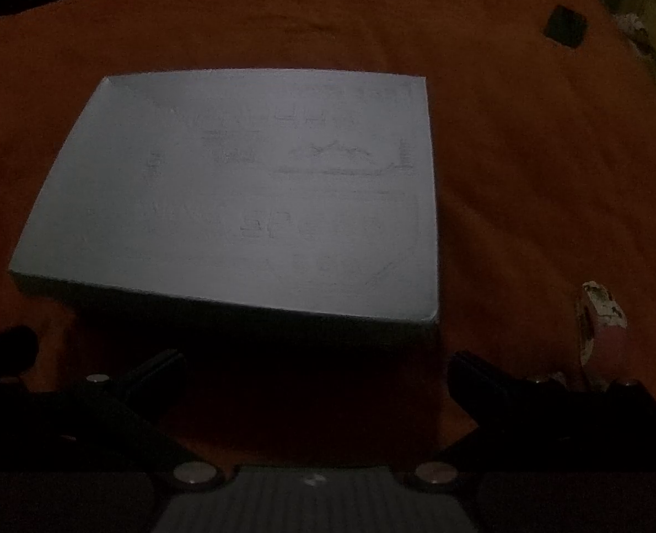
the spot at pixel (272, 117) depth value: 37.6 centimeters.
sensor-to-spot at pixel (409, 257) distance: 31.6 centimeters.
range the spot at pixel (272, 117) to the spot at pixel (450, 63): 36.5 centimeters.
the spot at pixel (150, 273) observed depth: 31.2 centimeters.
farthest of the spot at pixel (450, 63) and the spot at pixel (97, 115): The spot at pixel (450, 63).
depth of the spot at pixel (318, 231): 32.5 centimeters.
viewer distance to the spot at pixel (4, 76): 65.0 centimeters.
